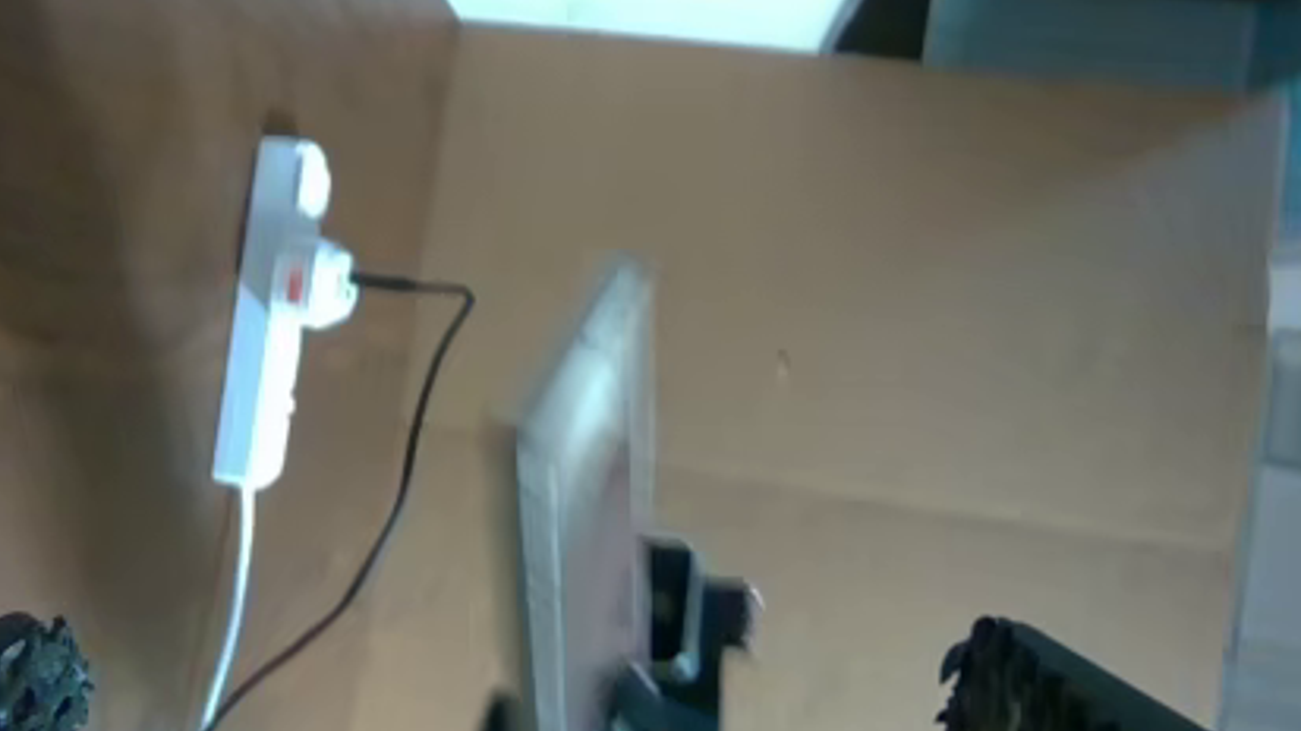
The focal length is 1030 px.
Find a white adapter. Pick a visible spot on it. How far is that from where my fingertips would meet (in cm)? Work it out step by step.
Where the fingertips would meet: pixel (514, 675), depth ≈ 9.5 cm
White adapter: pixel (297, 285), depth ≈ 57.6 cm
Forward = object depth − fingertip depth = 57.6 − 9.5 = 48.1 cm
Right of the fingertips ≈ -12.7 cm
Down from the fingertips ≈ -5.0 cm
Straight-line distance = √(forward² + right² + down²) = √(48.1² + (-12.7)² + (-5.0)²) = 50.0 cm
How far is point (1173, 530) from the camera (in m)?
0.891
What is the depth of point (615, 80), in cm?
101.1
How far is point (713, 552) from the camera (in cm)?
95.9
